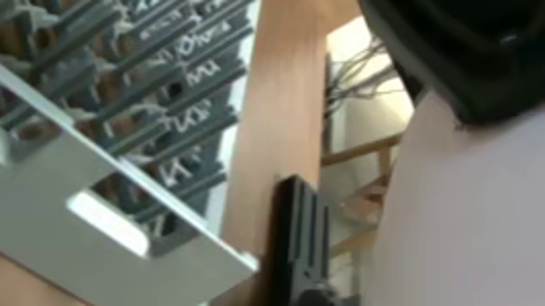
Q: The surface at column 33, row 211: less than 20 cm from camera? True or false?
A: false
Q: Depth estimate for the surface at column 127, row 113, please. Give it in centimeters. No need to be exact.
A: It's about 49 cm away.
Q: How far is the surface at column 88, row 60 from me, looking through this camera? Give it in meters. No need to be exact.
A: It's 0.46 m away.
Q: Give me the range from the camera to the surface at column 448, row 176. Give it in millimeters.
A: Its depth is about 86 mm.
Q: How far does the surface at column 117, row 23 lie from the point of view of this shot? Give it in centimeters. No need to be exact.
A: About 52 cm.
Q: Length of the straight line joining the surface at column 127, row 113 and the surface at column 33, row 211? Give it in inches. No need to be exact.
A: Roughly 5 in.
